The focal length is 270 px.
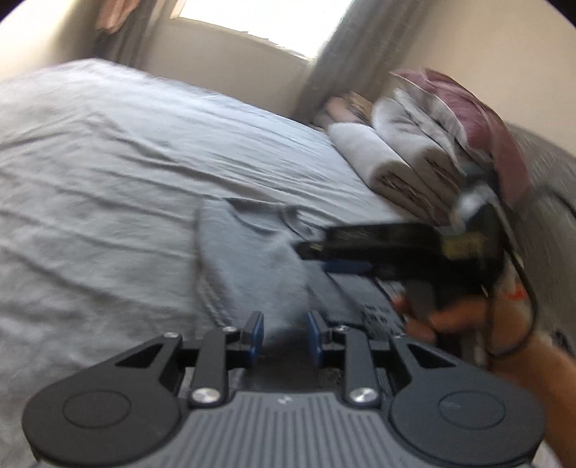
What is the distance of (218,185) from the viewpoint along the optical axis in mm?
344

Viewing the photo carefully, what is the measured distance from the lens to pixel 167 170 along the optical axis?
1.047 feet

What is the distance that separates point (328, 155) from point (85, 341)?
0.881 m

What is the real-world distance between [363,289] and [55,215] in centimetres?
32.3

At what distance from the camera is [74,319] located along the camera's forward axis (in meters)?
0.126

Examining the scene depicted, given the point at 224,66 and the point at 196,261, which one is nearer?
the point at 196,261

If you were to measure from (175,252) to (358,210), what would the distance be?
1.308 feet

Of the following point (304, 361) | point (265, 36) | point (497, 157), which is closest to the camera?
point (304, 361)

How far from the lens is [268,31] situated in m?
1.745

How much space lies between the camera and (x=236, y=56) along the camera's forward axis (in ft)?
5.768

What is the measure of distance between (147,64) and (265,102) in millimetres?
1109

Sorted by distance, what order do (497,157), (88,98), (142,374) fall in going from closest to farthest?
(142,374) → (88,98) → (497,157)

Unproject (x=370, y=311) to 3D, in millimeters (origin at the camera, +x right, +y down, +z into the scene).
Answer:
(88, 60, 261)

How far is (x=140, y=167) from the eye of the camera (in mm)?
298

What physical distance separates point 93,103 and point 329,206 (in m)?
0.582

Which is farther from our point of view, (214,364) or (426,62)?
(426,62)

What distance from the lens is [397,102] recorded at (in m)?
0.976

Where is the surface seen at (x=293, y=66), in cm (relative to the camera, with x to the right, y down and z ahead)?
(8.1, -157.3, 187.2)

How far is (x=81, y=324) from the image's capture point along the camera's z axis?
127mm

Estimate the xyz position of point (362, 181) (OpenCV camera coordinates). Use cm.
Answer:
(23.2, -21.2, 75.9)

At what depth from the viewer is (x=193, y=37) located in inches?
62.17

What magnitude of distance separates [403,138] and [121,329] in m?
0.890

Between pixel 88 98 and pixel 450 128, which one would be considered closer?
pixel 88 98
